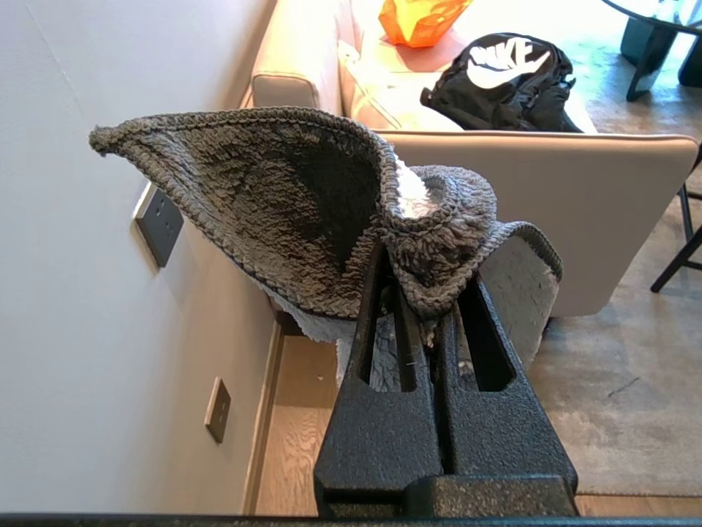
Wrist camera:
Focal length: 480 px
- depth of the point at (341, 47) relative to the point at (578, 199), how much more
Measure in cm. Say it as you would aloud.
- Eighteen centimetres.
- Identify whichever of the point at (554, 350) and the point at (656, 212) lies farther from the camera.
- The point at (554, 350).
- How far is the point at (20, 471) from where the picture was taken, in cm? Say it as you would aloud.
- Thirty-six centimetres.
- Figure out whether the point at (665, 25) or the point at (659, 403) is nearer the camera.
- The point at (659, 403).
